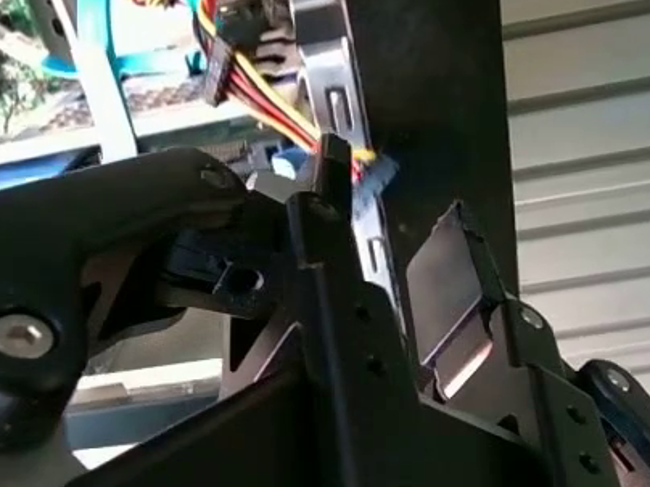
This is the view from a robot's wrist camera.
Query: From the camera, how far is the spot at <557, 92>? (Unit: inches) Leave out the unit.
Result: 13
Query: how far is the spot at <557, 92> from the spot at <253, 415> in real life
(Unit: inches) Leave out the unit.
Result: 12
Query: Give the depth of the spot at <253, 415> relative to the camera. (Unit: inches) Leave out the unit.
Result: 3
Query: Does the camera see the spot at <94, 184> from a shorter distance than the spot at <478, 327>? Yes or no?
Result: yes
